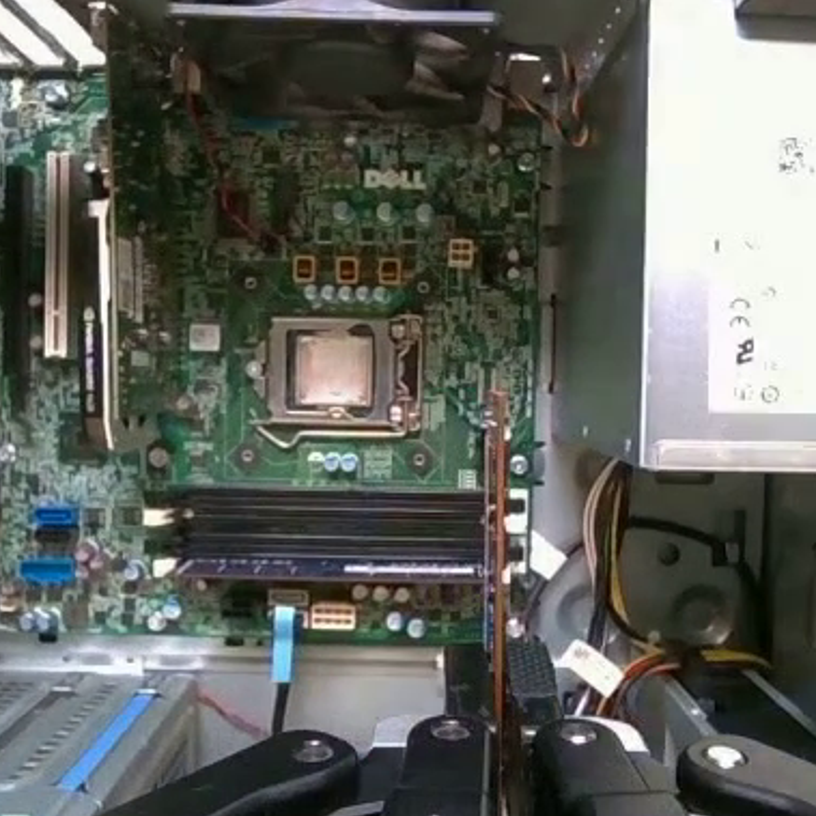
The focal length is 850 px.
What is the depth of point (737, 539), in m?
0.387
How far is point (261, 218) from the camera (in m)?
0.369
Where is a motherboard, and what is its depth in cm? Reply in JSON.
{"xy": [255, 328], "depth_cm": 37.1}
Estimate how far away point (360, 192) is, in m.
0.369
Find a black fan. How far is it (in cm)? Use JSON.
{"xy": [330, 22], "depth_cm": 22.9}
